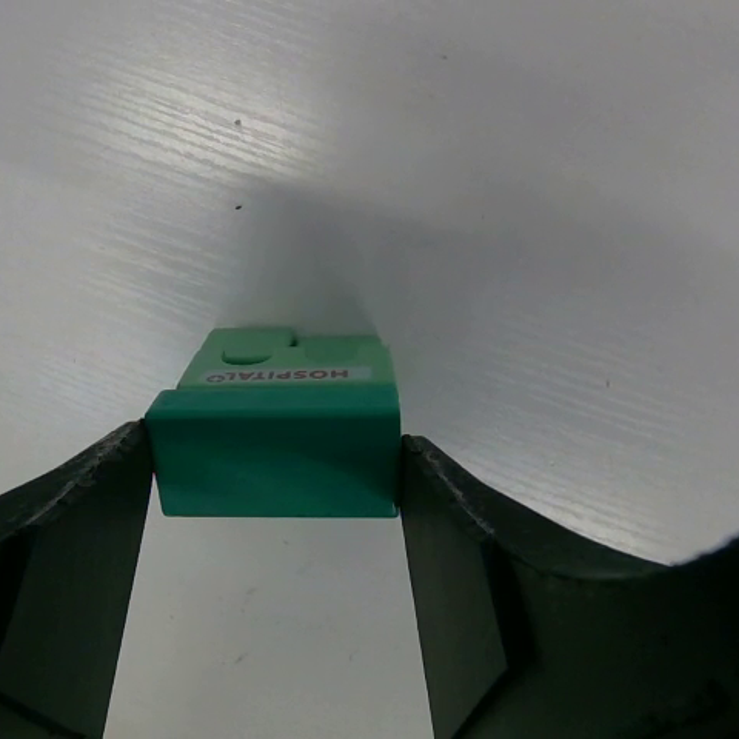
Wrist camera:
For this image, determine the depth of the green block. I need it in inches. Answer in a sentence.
Its depth is about 5.6 in.
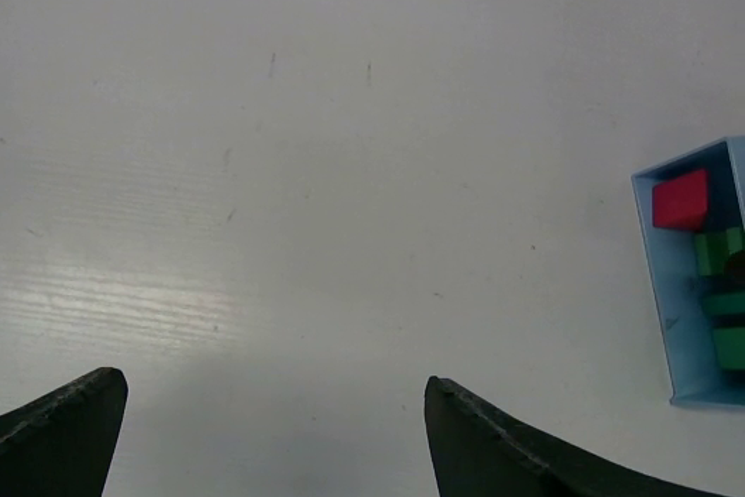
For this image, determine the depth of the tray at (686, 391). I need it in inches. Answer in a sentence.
Its depth is about 15.3 in.
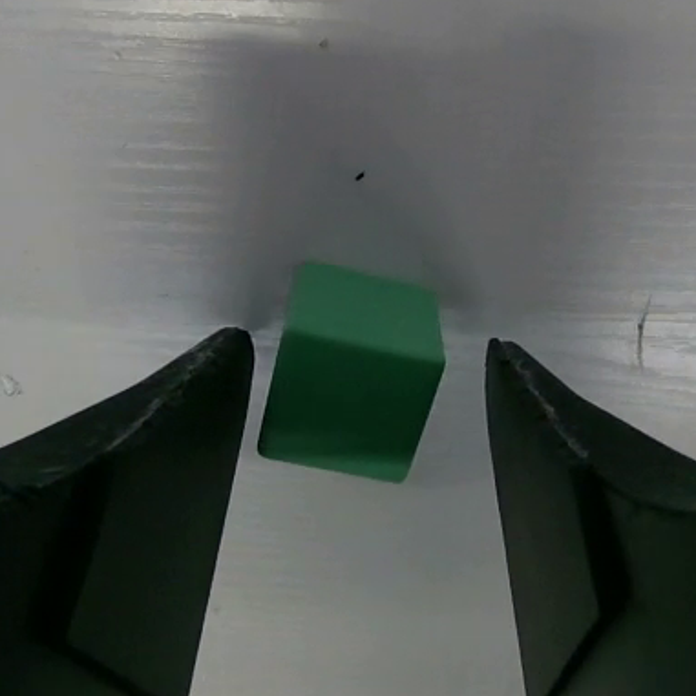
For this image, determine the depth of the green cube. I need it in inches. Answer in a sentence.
Its depth is about 5.1 in.
